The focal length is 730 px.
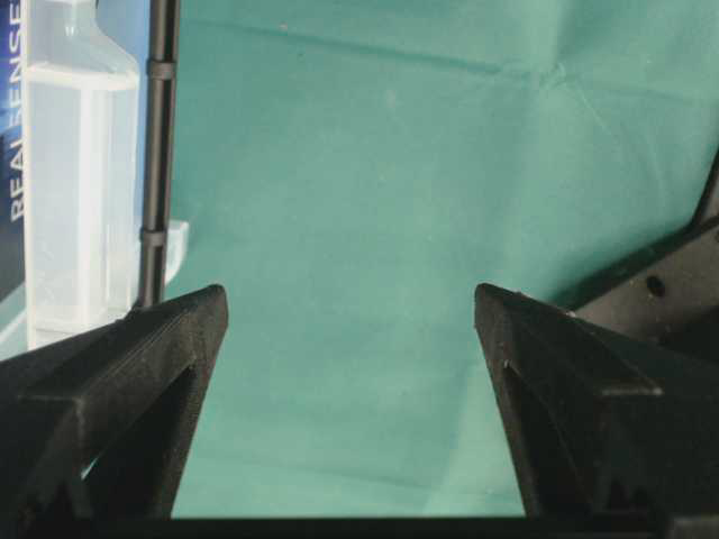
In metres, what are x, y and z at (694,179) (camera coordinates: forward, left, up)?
(0.358, -0.166, 0.049)

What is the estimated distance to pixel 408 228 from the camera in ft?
1.224

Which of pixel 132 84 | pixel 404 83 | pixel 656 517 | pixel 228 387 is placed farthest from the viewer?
pixel 228 387

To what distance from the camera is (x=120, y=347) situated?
109 millimetres

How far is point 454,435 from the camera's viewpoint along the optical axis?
16.55 inches

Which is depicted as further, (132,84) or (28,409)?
(132,84)

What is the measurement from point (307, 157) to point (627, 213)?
162 millimetres

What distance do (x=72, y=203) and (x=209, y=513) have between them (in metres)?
0.303

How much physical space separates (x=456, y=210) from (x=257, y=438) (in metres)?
0.176

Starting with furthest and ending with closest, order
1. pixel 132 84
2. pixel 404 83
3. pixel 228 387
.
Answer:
pixel 228 387, pixel 404 83, pixel 132 84

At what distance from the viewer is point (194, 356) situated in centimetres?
13.3

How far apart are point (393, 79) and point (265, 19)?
65mm

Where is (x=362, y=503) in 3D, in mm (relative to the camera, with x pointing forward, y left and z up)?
(441, -4, -136)

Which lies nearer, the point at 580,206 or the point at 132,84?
the point at 132,84

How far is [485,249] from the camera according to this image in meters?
0.376

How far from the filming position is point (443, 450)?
1.394ft

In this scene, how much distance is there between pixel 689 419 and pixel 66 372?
7.9 centimetres

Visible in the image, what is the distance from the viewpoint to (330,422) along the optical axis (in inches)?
16.51

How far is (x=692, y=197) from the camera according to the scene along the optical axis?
361 millimetres

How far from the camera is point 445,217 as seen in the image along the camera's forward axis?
37.0 cm

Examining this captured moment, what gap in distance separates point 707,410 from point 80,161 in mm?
158

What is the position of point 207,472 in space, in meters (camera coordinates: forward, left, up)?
(0.434, 0.088, -0.115)

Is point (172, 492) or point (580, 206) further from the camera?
point (580, 206)
